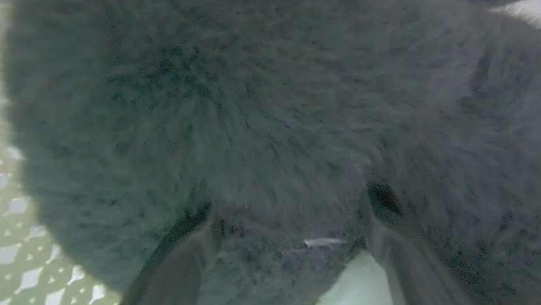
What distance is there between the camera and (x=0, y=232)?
0.415ft

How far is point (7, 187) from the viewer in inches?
5.23

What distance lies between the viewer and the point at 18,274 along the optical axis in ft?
0.413

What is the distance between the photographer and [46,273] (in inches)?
5.24

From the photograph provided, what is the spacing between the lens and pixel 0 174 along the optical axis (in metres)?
0.132

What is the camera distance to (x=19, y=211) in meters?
0.134
